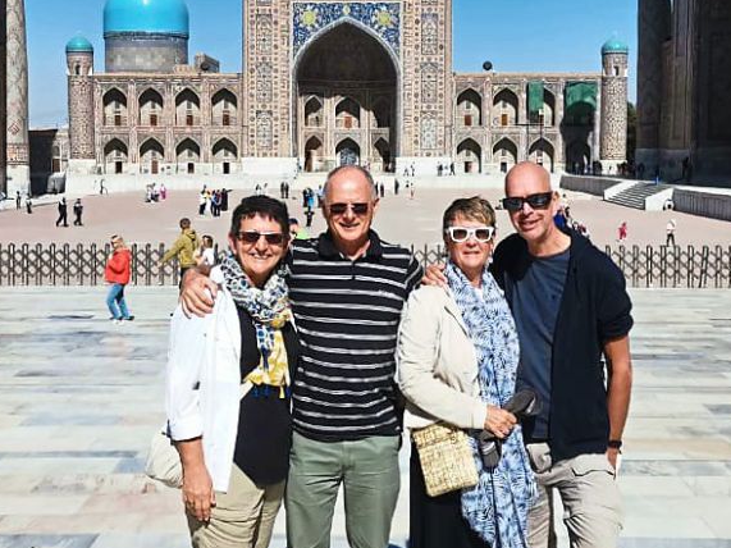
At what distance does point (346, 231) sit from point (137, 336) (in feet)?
21.2

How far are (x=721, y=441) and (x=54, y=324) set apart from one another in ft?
19.3

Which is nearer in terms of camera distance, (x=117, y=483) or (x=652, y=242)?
(x=117, y=483)

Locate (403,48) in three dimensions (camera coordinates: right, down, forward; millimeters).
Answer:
(1598, -9408, 46752)

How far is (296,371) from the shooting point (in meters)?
2.59

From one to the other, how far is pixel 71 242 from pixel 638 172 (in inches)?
961

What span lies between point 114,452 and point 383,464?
2.82 m

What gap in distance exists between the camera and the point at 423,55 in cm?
4689

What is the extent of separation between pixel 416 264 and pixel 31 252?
532 inches

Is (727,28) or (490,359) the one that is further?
(727,28)

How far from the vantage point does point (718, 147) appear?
1355 inches

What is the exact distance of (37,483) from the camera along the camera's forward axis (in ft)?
15.3

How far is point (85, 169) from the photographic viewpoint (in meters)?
52.0

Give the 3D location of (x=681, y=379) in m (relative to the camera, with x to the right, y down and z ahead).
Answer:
(1.90, 0.63, 6.88)

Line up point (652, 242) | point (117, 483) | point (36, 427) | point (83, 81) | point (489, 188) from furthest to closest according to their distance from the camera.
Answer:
point (83, 81) → point (489, 188) → point (652, 242) → point (36, 427) → point (117, 483)

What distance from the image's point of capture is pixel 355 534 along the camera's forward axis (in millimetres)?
2714

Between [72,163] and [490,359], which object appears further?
[72,163]

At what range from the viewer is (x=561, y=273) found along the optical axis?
103 inches

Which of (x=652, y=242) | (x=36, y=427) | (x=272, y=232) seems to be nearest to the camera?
(x=272, y=232)

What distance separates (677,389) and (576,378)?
423 cm

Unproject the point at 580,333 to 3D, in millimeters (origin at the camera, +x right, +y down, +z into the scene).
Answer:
(488, 134, 2588)

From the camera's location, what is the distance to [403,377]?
8.18 feet

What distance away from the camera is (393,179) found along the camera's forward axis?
1752 inches
